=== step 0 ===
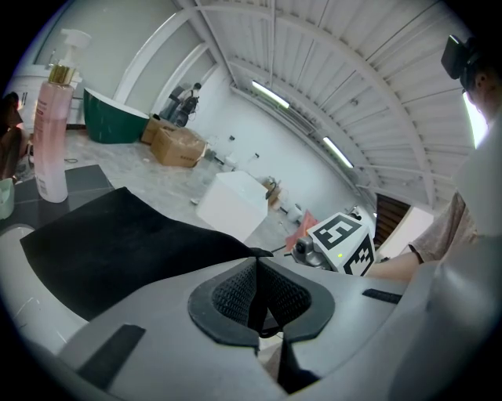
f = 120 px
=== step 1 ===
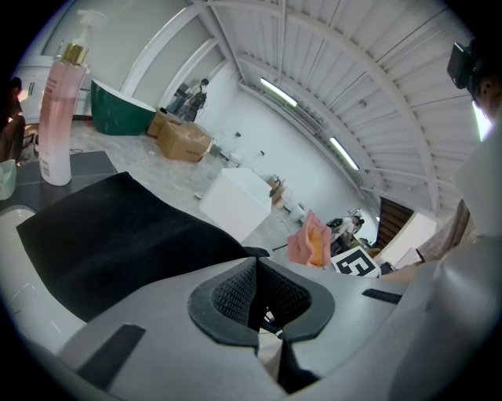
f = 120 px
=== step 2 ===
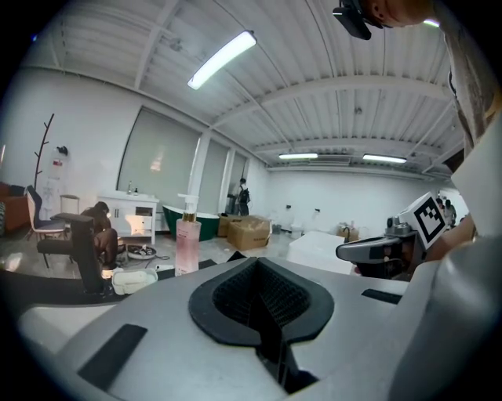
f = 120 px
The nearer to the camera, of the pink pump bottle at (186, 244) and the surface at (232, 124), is the pink pump bottle at (186, 244).
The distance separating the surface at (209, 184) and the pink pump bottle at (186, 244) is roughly 10.4 feet.
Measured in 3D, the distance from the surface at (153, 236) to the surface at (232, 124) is 10.2 feet.
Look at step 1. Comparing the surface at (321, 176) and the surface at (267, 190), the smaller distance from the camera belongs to the surface at (267, 190).
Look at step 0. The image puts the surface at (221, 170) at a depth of 12.1 feet.
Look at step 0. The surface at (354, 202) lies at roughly 13.8 feet from the camera.
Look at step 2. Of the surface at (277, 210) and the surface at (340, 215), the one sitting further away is the surface at (277, 210).
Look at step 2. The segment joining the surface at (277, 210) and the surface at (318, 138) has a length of 10.5 feet.
